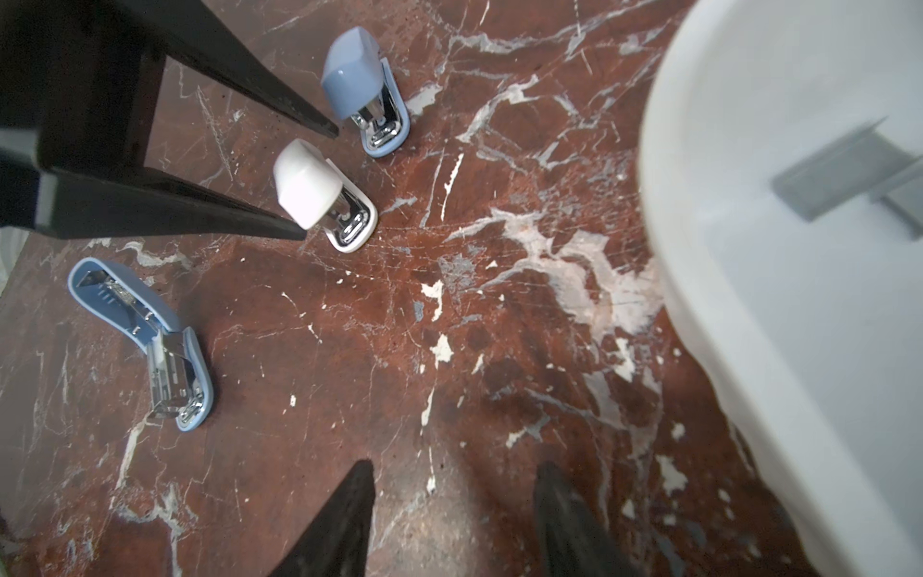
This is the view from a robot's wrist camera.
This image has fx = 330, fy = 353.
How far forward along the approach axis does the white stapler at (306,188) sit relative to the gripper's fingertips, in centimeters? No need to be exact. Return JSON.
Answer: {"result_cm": 8}
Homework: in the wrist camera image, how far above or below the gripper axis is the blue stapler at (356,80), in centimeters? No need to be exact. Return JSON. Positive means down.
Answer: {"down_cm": -10}
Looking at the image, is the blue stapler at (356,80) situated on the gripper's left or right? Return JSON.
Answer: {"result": "left"}
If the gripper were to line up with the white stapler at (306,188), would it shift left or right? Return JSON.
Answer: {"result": "left"}
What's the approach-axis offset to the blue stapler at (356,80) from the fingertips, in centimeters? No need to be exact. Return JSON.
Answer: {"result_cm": 10}
